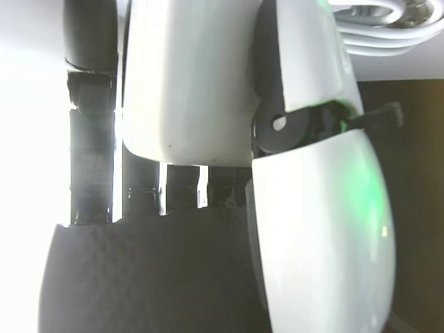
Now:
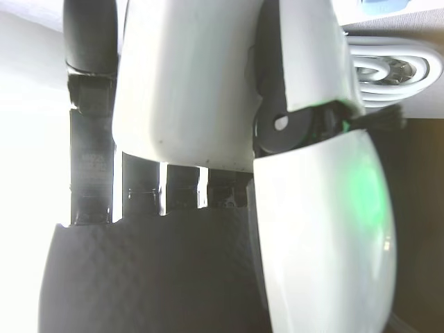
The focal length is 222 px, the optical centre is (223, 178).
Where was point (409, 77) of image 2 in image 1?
[425, 19]
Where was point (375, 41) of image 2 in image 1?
out of view
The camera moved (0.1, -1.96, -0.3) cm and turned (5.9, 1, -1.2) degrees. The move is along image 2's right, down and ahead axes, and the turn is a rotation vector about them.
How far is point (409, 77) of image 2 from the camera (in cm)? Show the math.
In image 1: (425, 19)
Lens distortion: too large to triangulate
Depth ≈ 18.3 cm
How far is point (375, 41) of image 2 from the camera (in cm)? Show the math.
In image 1: out of view, so can't triangulate
Depth ≈ 15.7 cm
